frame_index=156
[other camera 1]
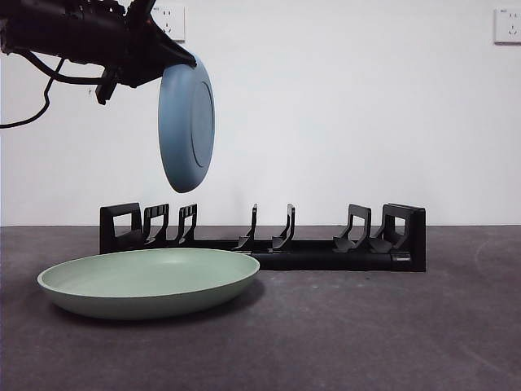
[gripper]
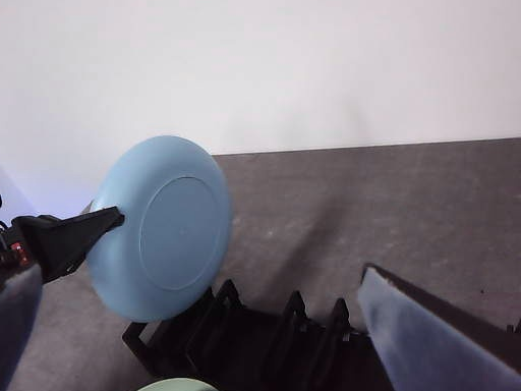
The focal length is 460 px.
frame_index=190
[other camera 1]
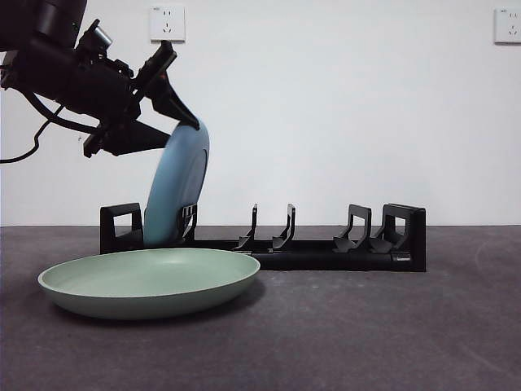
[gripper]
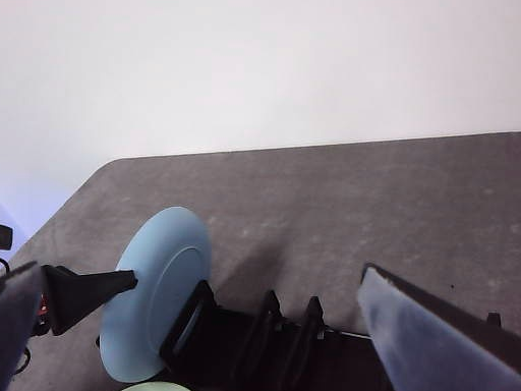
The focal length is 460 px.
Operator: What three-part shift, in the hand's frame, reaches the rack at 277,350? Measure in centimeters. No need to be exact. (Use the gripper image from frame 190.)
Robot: Right 8 centimetres, down 28 centimetres, forward 29 centimetres
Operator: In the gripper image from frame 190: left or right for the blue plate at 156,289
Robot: Left
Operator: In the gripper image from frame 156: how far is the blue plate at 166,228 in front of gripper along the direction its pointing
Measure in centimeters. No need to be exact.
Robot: 25 centimetres
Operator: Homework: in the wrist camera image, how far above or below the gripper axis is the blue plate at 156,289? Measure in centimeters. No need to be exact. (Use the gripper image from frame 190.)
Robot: Down 20 centimetres
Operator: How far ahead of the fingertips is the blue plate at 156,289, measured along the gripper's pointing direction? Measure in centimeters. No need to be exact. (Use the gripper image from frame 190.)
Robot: 28 centimetres
